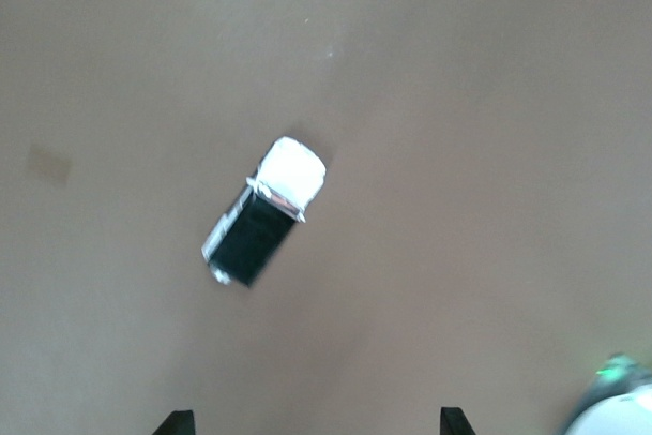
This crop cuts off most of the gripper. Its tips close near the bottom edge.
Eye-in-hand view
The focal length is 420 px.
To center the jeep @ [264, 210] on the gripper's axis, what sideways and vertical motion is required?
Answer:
0.057 m left and 0.089 m up.
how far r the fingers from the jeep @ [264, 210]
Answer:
Roughly 0.216 m.
